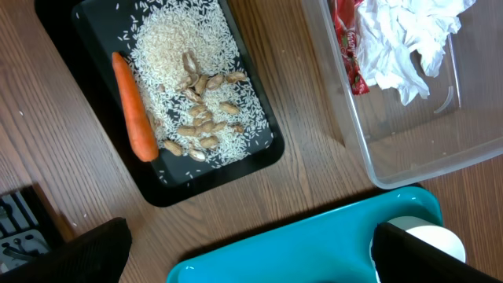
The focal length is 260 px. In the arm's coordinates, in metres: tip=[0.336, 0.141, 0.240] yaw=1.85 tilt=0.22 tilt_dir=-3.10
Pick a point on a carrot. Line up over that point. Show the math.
Carrot: at (142, 141)
Going straight down, the gripper lands at: (242, 123)
Offset right in the image ≈ -0.121 m
Offset up in the image ≈ -0.018 m
Image right, in the arm's axes = (cos(yaw), sin(yaw)) = (cos(1.85), sin(1.85)) = (-0.276, 0.961)
Image up, in the arm's axes = (-sin(yaw), cos(yaw)) = (-0.961, -0.276)
Move = offset right × image right + offset up × image up = -0.121 × (-0.276, 0.961) + (-0.018) × (-0.961, -0.276) = (0.051, -0.111) m
New position = tip + move = (0.336, 0.141) + (0.051, -0.111) = (0.387, 0.030) m
Length of the move = √(0.051² + (-0.111)²) = 0.122 m
Lined up already (within 0.02 m)? 0.122 ≥ 0.02, so no
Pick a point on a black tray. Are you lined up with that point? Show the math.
Black tray: at (86, 55)
Going straight down, the gripper lands at: (242, 123)
Offset right in the image ≈ -0.185 m
Offset up in the image ≈ 0.082 m
Image right, in the arm's axes = (cos(yaw), sin(yaw)) = (cos(1.85), sin(1.85)) = (-0.276, 0.961)
Image up, in the arm's axes = (-sin(yaw), cos(yaw)) = (-0.961, -0.276)
Move = offset right × image right + offset up × image up = -0.185 × (-0.276, 0.961) + 0.082 × (-0.961, -0.276) = (-0.028, -0.200) m
New position = tip + move = (0.336, 0.141) + (-0.028, -0.200) = (0.308, -0.059) m
Length of the move = √((-0.028)² + (-0.200)²) = 0.202 m
Lined up (within 0.02 m)? 0.202 ≥ 0.02, so no
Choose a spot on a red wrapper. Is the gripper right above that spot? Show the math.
Red wrapper: at (344, 34)
Going straight down, the gripper lands at: (242, 123)
Offset right in the image ≈ 0.110 m
Offset up in the image ≈ 0.103 m
Image right, in the arm's axes = (cos(yaw), sin(yaw)) = (cos(1.85), sin(1.85)) = (-0.276, 0.961)
Image up, in the arm's axes = (-sin(yaw), cos(yaw)) = (-0.961, -0.276)
Move = offset right × image right + offset up × image up = 0.110 × (-0.276, 0.961) + 0.103 × (-0.961, -0.276) = (-0.129, 0.077) m
New position = tip + move = (0.336, 0.141) + (-0.129, 0.077) = (0.207, 0.218) m
Length of the move = √((-0.129)² + 0.077²) = 0.150 m
Lined up (within 0.02 m)? 0.150 ≥ 0.02, so no
